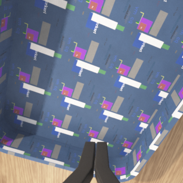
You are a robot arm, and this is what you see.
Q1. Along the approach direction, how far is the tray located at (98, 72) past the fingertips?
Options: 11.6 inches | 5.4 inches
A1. 5.4 inches

